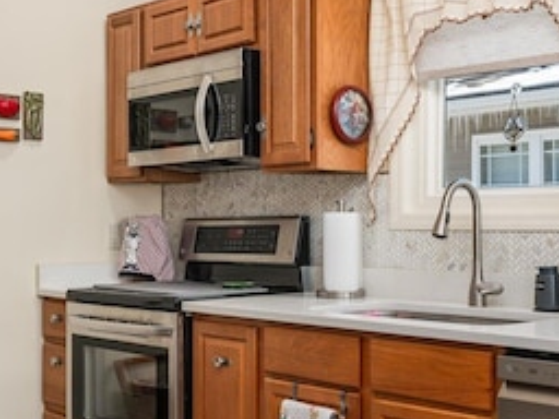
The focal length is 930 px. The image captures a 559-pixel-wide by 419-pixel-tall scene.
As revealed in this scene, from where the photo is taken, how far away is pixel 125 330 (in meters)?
3.48

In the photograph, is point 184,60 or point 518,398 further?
point 184,60

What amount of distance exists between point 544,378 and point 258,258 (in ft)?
5.78

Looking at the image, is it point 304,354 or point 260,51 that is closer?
point 304,354

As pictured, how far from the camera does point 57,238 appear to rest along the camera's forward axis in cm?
413

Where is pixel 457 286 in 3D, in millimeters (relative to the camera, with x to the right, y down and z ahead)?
(603, 262, 3138)

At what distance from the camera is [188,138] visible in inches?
147

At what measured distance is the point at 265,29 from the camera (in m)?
3.43

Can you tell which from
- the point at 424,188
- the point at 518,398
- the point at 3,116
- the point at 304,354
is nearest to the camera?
the point at 518,398

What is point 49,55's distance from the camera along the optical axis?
13.5 feet

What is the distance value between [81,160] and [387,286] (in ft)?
5.24

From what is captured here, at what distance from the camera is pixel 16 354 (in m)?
4.01

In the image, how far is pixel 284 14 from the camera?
3.34 meters

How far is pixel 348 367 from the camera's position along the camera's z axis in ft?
8.85

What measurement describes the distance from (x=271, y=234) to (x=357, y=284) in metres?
0.52

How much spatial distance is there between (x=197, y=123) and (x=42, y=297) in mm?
1087

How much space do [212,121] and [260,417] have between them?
1.17m

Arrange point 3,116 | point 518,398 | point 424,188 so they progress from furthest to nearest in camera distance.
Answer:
point 3,116, point 424,188, point 518,398

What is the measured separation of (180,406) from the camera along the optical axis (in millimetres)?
3254

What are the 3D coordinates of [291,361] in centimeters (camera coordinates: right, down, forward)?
(4, 47, 288)

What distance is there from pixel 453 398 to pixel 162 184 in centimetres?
239

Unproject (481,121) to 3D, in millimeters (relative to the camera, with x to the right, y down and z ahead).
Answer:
(702, -307, 3209)

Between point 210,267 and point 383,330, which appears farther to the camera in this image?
point 210,267
